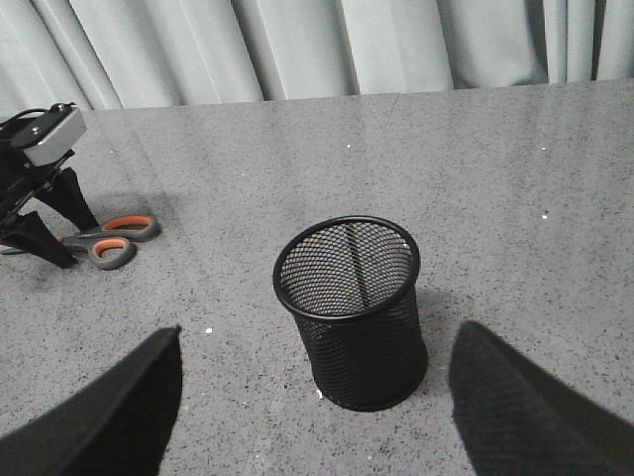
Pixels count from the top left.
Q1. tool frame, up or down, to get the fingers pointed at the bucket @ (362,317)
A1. down

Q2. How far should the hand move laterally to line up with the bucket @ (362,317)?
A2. 0.024 m right

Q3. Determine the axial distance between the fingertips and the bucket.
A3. 0.129 m

